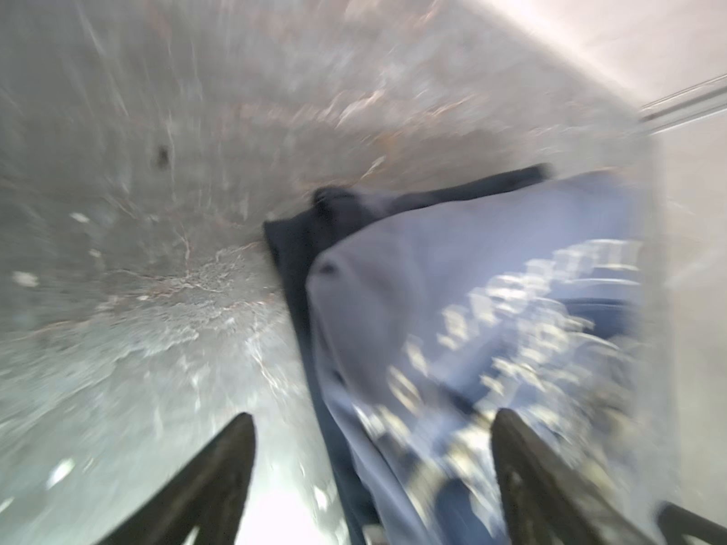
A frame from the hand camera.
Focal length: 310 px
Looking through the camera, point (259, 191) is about 16 cm away.
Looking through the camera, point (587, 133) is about 33 cm away.
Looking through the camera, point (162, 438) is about 14 cm away.
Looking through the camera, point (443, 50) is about 23 cm away.
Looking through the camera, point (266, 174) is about 16 cm away.
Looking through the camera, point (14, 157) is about 12 cm away.
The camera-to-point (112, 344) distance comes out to 13 cm.
